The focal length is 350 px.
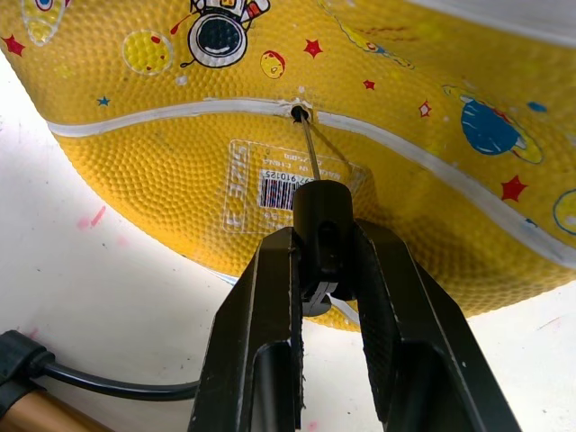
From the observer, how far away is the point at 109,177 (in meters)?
0.117

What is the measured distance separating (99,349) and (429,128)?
0.714 feet

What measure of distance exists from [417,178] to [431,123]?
14mm

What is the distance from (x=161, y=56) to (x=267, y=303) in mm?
78

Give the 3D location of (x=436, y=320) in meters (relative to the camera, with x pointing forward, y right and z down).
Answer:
(0.063, 0.027, 0.020)

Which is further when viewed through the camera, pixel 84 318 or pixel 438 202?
pixel 84 318

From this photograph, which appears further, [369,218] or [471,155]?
[369,218]

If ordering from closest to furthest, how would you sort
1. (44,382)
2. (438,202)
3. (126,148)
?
1. (438,202)
2. (126,148)
3. (44,382)

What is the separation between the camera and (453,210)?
0.088 m

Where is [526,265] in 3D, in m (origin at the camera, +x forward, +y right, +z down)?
(0.078, 0.053, 0.012)

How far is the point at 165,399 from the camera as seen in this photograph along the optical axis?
0.194 metres

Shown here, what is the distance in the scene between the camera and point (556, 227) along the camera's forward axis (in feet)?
0.239

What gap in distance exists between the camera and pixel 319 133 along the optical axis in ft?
0.367

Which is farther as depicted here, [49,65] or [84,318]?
[84,318]

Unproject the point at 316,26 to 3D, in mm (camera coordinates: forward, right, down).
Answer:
(96, 8, -50)

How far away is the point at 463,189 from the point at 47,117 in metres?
0.120

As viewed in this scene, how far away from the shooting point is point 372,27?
0.073 metres

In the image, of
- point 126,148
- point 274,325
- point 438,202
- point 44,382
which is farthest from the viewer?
point 44,382

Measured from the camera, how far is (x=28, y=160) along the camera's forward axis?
222 mm

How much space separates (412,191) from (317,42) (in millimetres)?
49

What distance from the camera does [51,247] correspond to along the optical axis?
0.218 metres

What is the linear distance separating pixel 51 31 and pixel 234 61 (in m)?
0.048

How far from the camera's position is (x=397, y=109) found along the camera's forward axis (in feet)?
0.310
